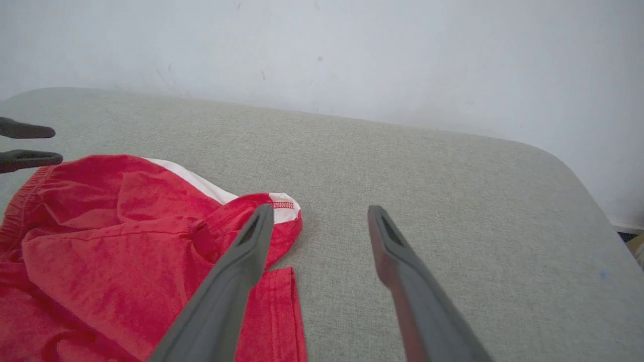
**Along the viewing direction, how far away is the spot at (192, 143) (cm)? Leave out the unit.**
33.0

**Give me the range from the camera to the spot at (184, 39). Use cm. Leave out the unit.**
51.4

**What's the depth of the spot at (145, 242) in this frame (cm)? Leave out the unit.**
20.2

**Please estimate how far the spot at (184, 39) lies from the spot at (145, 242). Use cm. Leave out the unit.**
50.7

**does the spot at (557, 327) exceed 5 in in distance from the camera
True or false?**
True.

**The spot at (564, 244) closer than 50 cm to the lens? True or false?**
True.

